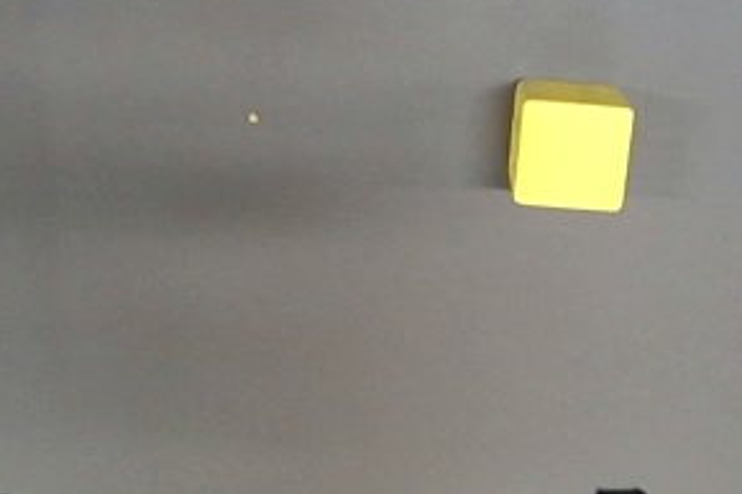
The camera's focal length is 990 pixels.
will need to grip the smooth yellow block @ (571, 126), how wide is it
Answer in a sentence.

The true width of the smooth yellow block @ (571, 126) is 5.2 centimeters.

